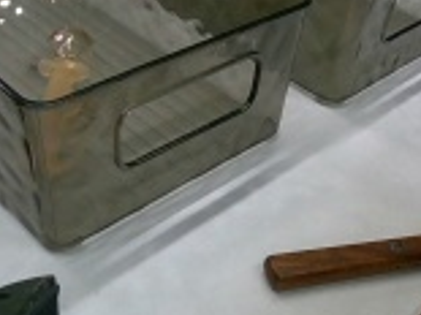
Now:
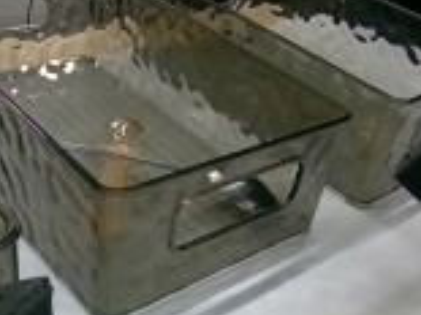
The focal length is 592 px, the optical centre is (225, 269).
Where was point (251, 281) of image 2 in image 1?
[215, 195]
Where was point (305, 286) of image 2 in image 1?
[274, 196]
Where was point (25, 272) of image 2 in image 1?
out of view
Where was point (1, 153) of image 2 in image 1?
out of view
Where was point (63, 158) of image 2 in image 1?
out of view
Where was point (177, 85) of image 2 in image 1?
out of view
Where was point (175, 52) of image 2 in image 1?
out of view
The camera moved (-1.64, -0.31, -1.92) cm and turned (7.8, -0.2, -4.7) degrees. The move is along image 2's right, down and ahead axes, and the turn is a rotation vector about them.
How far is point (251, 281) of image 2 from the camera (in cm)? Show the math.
Match in image 1: (215, 195)
Lens distortion: small
With the camera's turn undone = (215, 195) rotated by (-7.8, 0.2, 4.7) degrees = (220, 275)
Disparity in x = 220 − 251 = -31 px
Pixels from centre = 220 − 225 = -5 px
Depth = (focal length × move right − pixels from centre × move ahead) / disparity = (592 × (-1.64) − (-5) × (-1.92)) / (-31) = (-970.88 − 9.6) / (-31) = -980.48 / (-31) = 31.6 cm
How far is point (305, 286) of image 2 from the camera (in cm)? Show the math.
Match in image 1: (274, 196)
Lens distortion: small
With the camera's turn undone = (274, 196) rotated by (-7.8, 0.2, 4.7) degrees = (278, 281)
Disparity in x = 278 − 305 = -27 px
Pixels from centre = 278 − 225 = 53 px
Depth = (focal length × move right − pixels from centre × move ahead) / disparity = (592 × (-1.64) − 53 × (-1.92)) / (-27) = (-970.88 − (-101.76)) / (-27) = -869.12 / (-27) = 32.2 cm
